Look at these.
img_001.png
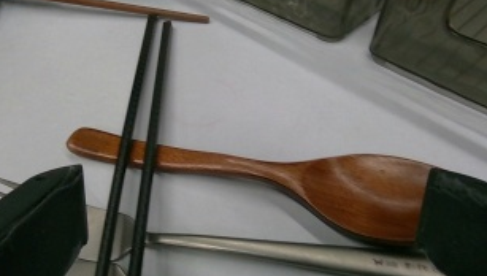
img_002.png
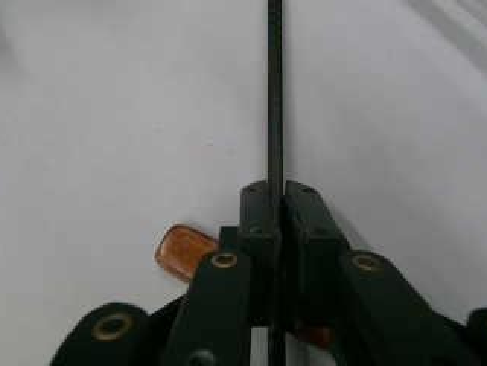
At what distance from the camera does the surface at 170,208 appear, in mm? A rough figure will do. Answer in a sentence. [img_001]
In camera coordinates, the surface at 170,208 has a depth of 149mm.
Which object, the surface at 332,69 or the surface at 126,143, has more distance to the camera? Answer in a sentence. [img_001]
For the surface at 332,69 versus the surface at 126,143, the deeper object is the surface at 332,69.
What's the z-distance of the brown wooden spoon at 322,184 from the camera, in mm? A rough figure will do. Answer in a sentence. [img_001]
Looking through the camera, the brown wooden spoon at 322,184 is about 145mm away.
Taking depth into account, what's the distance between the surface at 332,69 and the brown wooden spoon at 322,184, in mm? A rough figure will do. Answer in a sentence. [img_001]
The distance separating the surface at 332,69 and the brown wooden spoon at 322,184 is roughly 92mm.
